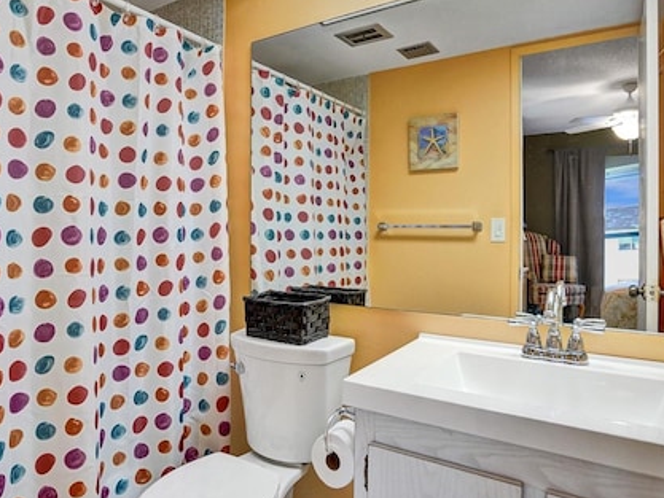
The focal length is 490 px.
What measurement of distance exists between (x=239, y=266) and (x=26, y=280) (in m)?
0.83

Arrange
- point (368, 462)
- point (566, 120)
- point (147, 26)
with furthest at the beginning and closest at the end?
1. point (147, 26)
2. point (566, 120)
3. point (368, 462)

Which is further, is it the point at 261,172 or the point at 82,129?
the point at 261,172

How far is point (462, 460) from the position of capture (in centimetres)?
107

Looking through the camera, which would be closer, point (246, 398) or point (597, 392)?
point (597, 392)

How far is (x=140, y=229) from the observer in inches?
66.6

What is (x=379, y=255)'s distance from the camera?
1705mm

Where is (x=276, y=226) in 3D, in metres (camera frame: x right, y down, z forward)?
(-0.23, -0.09, 1.95)

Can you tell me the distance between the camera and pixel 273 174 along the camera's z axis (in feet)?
6.33

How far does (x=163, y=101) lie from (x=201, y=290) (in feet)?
2.46

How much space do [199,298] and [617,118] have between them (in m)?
1.48

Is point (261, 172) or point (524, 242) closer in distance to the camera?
point (524, 242)

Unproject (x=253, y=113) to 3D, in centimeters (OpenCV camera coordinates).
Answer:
(-32, -55, 190)

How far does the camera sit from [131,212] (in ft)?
5.39

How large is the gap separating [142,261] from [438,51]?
123cm

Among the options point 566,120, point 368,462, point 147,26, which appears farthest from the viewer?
point 147,26

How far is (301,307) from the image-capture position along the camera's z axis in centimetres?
162

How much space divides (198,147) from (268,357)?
0.88 meters

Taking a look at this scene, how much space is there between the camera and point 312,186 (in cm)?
189

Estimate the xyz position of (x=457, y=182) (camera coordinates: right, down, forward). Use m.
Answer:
(0.38, -0.21, 1.57)

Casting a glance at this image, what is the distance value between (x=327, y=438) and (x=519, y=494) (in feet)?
1.79

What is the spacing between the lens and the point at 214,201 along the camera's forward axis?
74.9 inches

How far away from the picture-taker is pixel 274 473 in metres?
1.54
